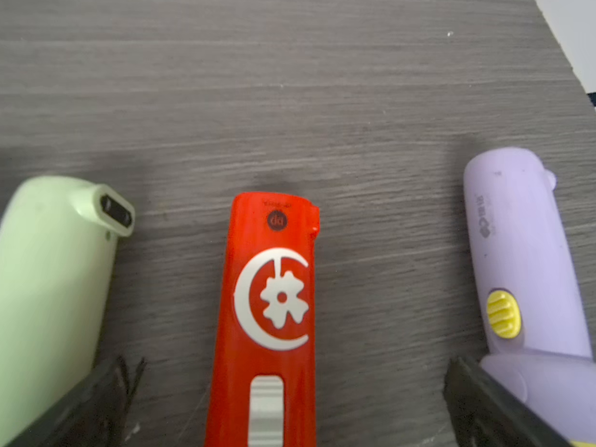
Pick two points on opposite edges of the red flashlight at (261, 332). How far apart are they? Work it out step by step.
Physical span ≈ 3.2 cm
Edge pixels: (217, 332), (314, 332)
Span in pixels = 314 - 217 = 97 px
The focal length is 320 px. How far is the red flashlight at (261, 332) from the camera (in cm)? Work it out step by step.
Depth = focal length × physical span / span in pixels = 320 × 3.2 / 97 = 10.6 cm
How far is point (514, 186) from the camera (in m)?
0.147
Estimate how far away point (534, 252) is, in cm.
13.7
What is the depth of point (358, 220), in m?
0.161
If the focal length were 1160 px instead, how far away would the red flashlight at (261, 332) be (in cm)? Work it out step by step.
Depth = focal length × physical span / span in pixels = 1160 × 3.2 / 97 = 38.3 cm
